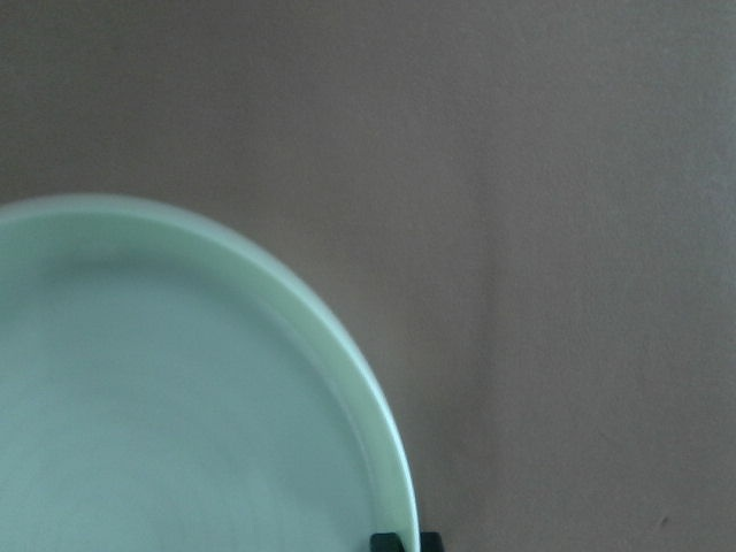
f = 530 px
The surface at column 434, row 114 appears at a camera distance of 6.7 inches.
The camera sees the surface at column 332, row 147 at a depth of 6.7 inches.
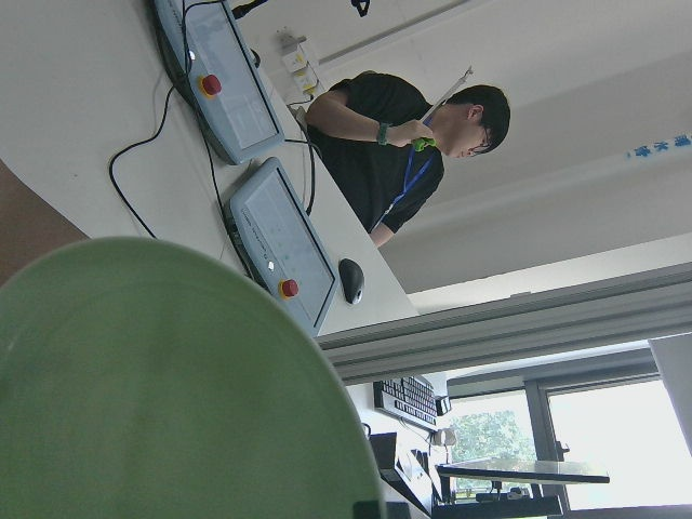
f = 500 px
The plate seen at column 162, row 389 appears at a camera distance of 7.9 inches.
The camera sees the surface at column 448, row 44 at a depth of 88.9 inches.
